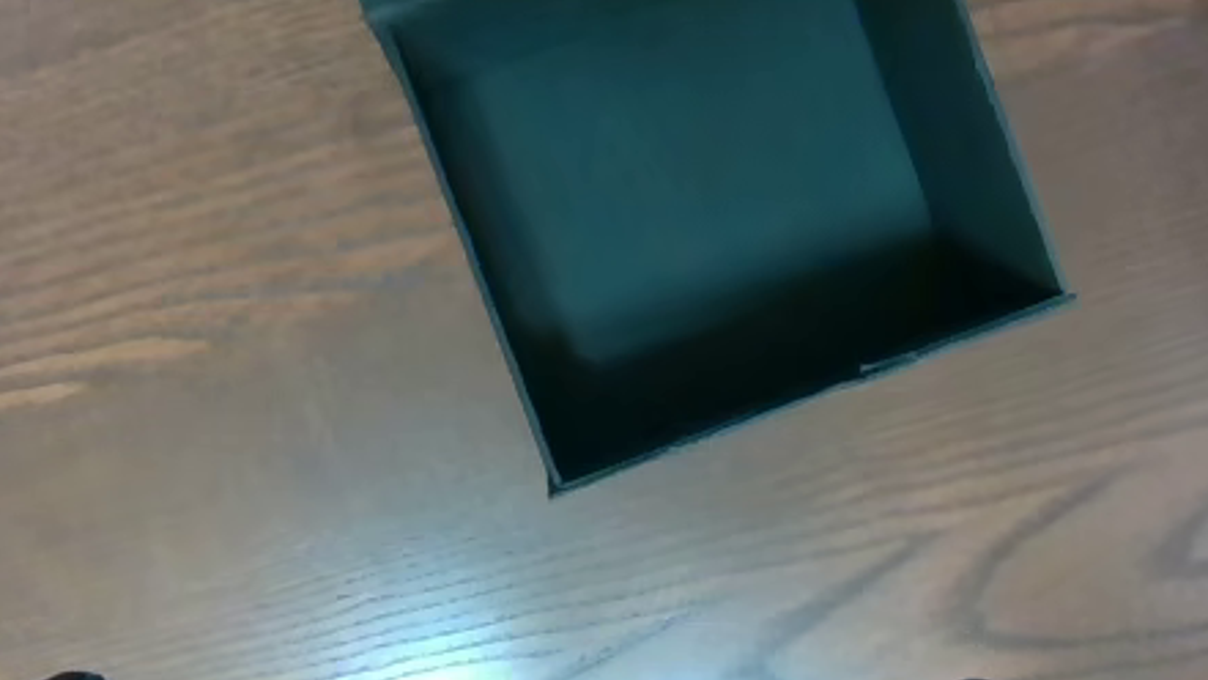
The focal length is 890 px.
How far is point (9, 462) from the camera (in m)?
0.406
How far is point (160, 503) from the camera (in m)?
0.405
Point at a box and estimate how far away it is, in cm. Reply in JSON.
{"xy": [697, 83], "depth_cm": 38.9}
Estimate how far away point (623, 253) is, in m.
0.394
